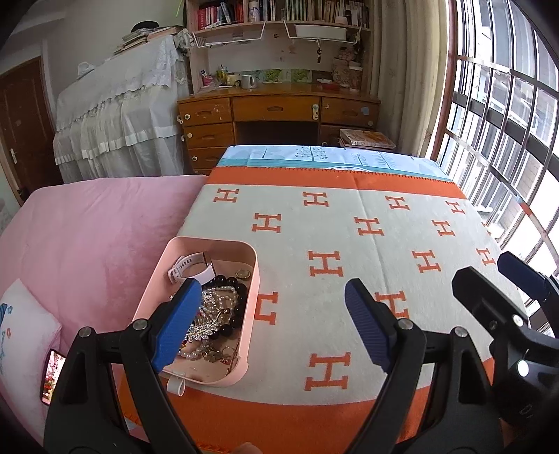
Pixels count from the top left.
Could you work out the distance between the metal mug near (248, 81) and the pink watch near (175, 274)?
123.9 cm
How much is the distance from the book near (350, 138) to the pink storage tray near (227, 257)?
85.7 cm
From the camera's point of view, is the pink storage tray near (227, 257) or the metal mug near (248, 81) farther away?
the metal mug
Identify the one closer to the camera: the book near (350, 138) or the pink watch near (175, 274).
the pink watch
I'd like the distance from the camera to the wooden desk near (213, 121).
115.8 cm
